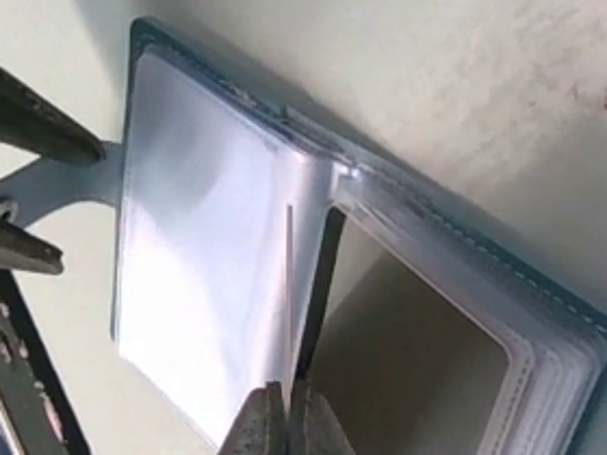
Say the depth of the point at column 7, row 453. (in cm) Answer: 39.5
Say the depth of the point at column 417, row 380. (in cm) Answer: 18.9
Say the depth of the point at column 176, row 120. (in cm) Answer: 22.9
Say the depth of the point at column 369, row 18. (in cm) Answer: 18.8
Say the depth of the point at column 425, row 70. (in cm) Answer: 18.0
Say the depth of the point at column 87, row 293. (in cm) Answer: 30.9
